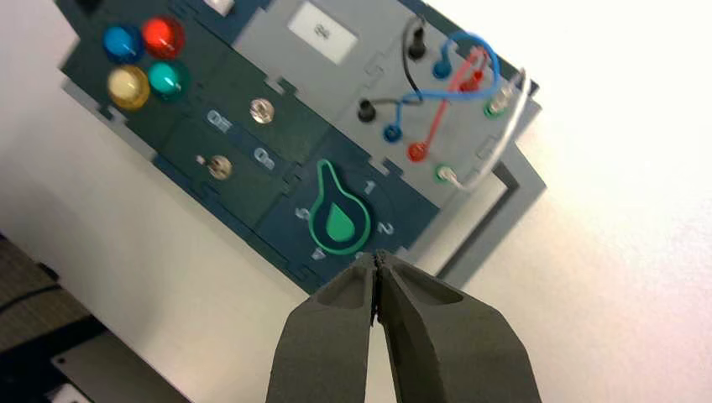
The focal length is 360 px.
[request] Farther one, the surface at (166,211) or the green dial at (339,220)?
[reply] surface at (166,211)
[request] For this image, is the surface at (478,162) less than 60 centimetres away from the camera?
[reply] Yes
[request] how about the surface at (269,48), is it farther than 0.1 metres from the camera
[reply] Yes
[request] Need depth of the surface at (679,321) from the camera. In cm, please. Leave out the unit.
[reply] 31.6
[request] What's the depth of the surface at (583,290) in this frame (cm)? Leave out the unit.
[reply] 32.5
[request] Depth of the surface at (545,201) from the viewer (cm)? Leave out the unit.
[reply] 32.7
